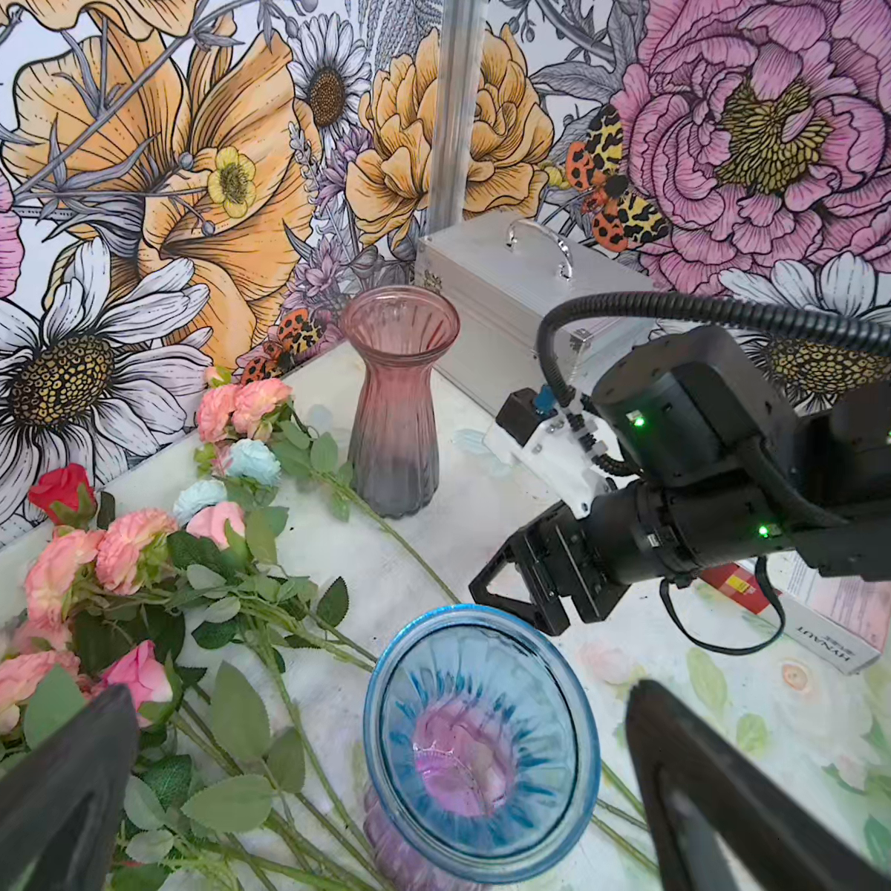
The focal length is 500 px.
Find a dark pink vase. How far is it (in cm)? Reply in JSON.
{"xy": [396, 431], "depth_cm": 46.5}
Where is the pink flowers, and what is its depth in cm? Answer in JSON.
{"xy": [134, 540], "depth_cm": 42.2}
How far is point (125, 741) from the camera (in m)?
0.09
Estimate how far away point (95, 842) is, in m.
0.08
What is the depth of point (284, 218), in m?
0.60
